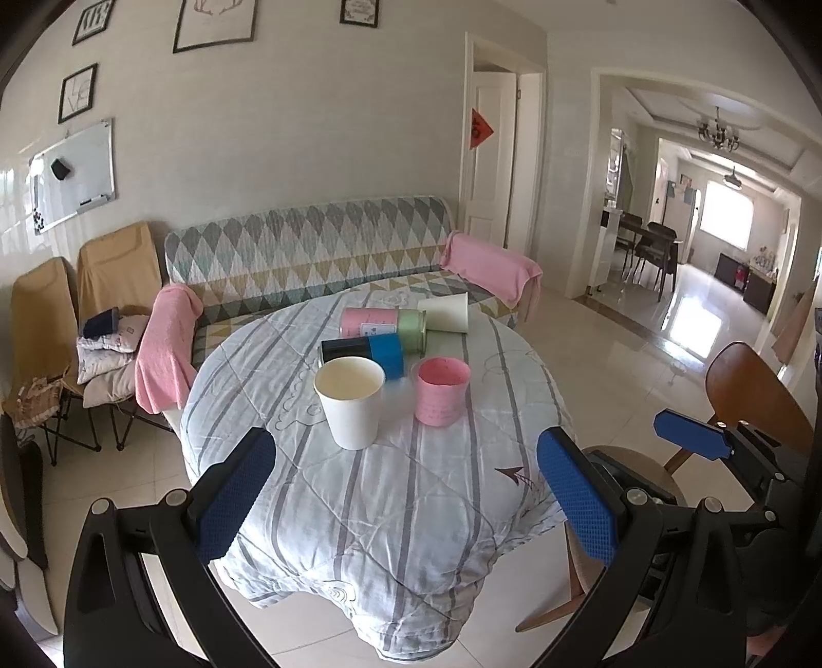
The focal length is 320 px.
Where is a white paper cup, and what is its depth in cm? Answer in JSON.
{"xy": [351, 401], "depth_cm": 28.8}
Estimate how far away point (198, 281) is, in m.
1.18
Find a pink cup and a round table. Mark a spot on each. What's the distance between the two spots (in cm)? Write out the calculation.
Pink cup: pixel (441, 391), depth ≈ 34.0 cm
Round table: pixel (391, 514), depth ≈ 26.9 cm
Offset across the image ≈ 12.2 cm
Depth offset = 34.0 - 26.9 = 7.1 cm
Distance = sqrt(offset across the image^2 + depth offset^2) = sqrt(12.2^2 + 7.1^2) = 14.1 cm
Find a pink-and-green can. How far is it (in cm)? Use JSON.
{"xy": [386, 324], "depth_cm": 47.5}
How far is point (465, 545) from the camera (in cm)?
25.5
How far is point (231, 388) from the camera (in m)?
0.41
